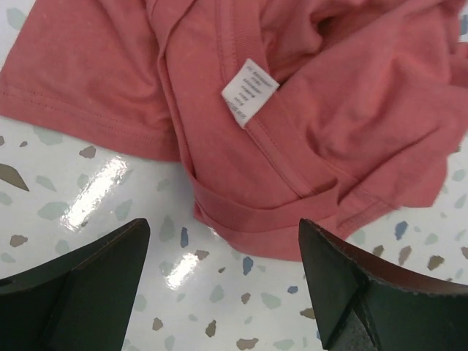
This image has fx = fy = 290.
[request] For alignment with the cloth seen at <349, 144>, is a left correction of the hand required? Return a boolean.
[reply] False
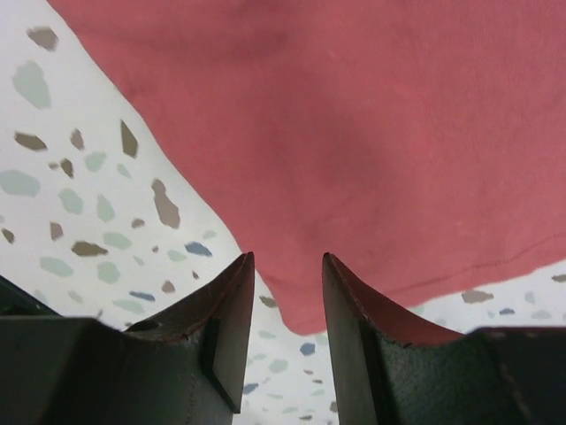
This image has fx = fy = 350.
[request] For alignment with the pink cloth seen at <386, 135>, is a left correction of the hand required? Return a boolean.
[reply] False
